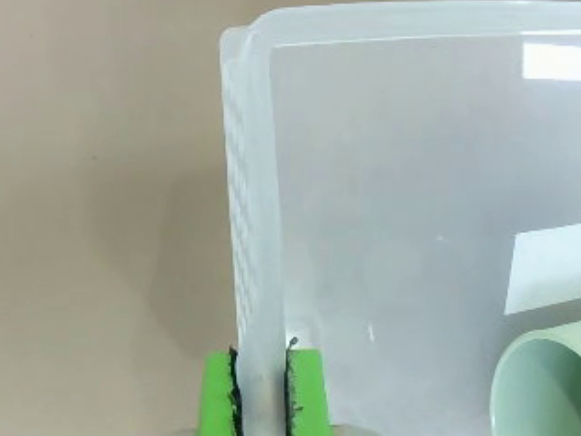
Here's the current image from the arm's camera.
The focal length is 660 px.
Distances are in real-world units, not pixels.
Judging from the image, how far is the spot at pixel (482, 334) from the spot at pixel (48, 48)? approx. 20.4 cm
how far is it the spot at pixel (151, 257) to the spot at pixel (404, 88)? approx. 12.4 cm
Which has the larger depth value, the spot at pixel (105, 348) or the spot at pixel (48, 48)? the spot at pixel (105, 348)
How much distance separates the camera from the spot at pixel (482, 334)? approx. 26.0 cm
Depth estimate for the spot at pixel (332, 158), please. approx. 21.8 cm
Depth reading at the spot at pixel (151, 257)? approx. 26.9 cm
